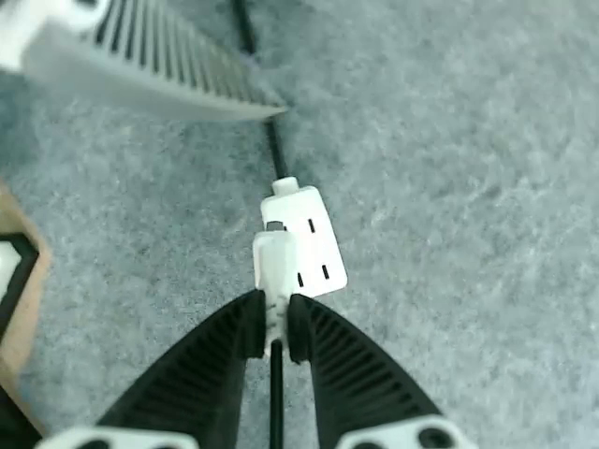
I want the one farther from the camera, the white outlet block at 309,239 or the white plug at 272,267. Answer: white outlet block
Camera-to-grey carpet at 449,141 range in centimetres? Leave out the unit. Answer: 21.2
The spot at pixel 23,20 and the spot at pixel 227,238: how much farther off is the second one in centimetres? Leave out the unit. Answer: 12.6
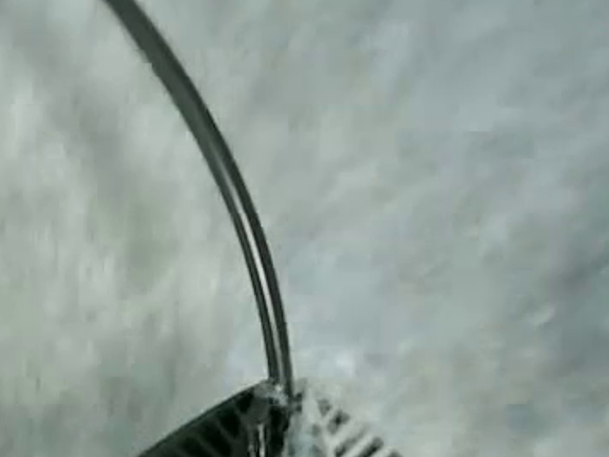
I want the one farther from the camera, the spot at pixel 48,420 or the spot at pixel 132,43. Answer: spot at pixel 48,420
Camera-to-spot at pixel 280,101 range in centimetres? Leave out the unit. Answer: 15.0
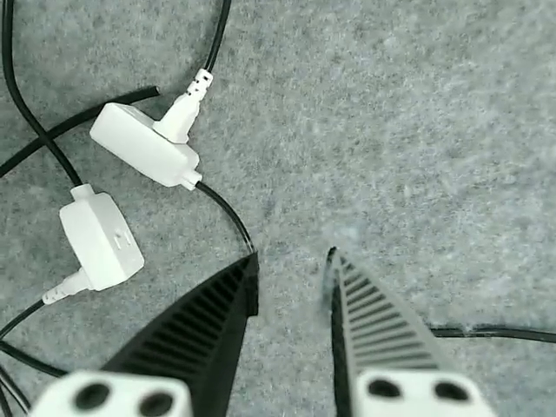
I want the one farther from the camera, the spot at pixel 160,249 or the small white plug at 184,106. Answer: spot at pixel 160,249
Camera-to-grey carpet at 417,130 range in centimetres? Leave out the unit. Answer: 19.6
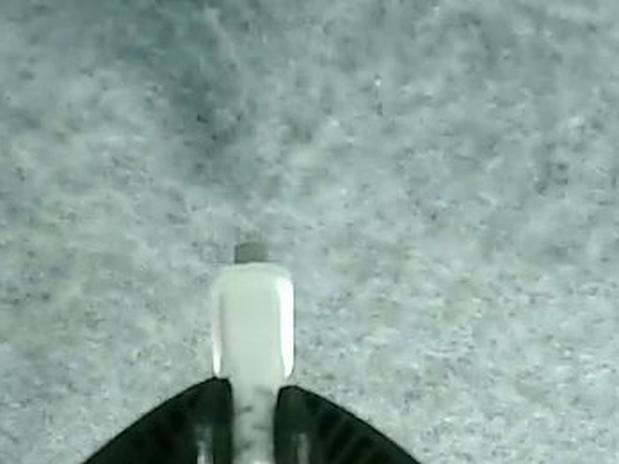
I want the one farther from the camera, the spot at pixel 68,354 or the white black-corded plug at 253,319. Answer: spot at pixel 68,354
Camera-to-spot at pixel 605,77 range in centimetres? Leave out the unit. Answer: 16.8
